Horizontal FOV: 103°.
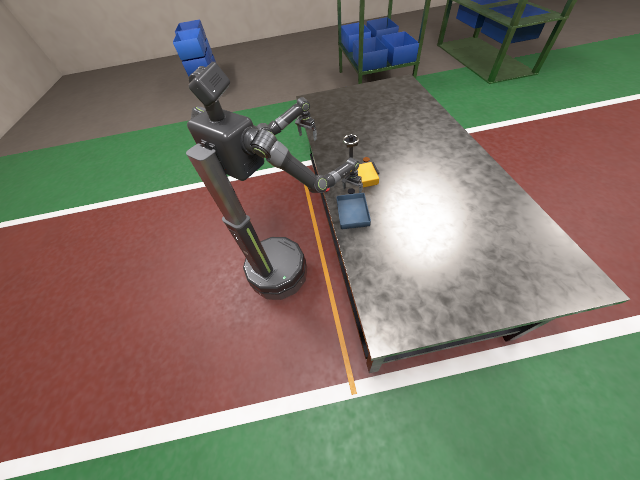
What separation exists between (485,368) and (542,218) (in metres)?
1.070

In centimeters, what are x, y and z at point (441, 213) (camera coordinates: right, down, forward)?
(72.9, -15.9, 153.9)

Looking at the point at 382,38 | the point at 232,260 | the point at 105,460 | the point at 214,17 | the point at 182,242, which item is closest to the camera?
the point at 105,460

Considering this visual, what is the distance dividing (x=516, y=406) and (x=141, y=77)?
7.935 metres

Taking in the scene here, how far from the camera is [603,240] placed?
7.392ft

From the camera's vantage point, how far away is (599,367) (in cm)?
171.7

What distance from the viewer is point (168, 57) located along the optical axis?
6156 millimetres

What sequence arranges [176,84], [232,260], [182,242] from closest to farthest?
[232,260], [182,242], [176,84]

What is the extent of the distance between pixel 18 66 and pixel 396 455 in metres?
8.803

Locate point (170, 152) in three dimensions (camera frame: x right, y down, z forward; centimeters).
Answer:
(-217.8, -127.5, 373.5)

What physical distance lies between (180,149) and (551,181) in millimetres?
4662

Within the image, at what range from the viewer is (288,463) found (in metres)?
1.584

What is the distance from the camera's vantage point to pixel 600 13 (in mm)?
5188

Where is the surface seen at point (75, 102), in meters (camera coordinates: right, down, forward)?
(-4.893, -2.752, 5.132)

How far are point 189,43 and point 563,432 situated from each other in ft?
19.451

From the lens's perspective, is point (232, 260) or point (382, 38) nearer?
point (232, 260)

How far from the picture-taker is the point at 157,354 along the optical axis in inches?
80.69

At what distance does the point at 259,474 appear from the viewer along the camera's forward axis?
1.568 metres

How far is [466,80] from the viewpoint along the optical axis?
13.527ft

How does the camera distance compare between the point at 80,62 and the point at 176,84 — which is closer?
the point at 176,84

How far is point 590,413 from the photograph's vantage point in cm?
158.4

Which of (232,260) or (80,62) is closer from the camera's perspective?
(232,260)

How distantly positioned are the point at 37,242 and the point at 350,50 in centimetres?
492.6
